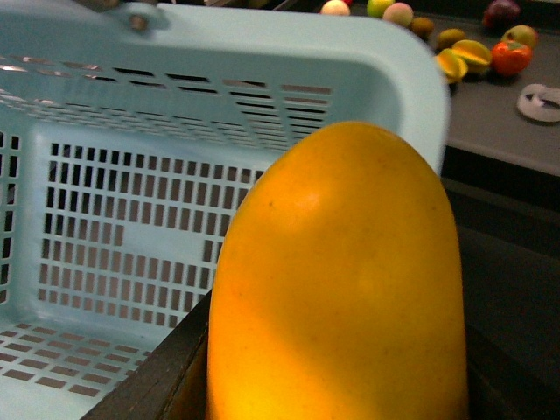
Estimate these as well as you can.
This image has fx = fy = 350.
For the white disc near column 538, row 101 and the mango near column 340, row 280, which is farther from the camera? the white disc
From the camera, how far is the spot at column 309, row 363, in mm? 60 millimetres
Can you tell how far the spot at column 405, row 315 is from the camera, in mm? 61 millimetres
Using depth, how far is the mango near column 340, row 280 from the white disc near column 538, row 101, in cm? 90.0 centimetres
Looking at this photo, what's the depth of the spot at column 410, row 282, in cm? 6.2 centimetres
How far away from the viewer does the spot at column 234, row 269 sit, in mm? 68 millimetres
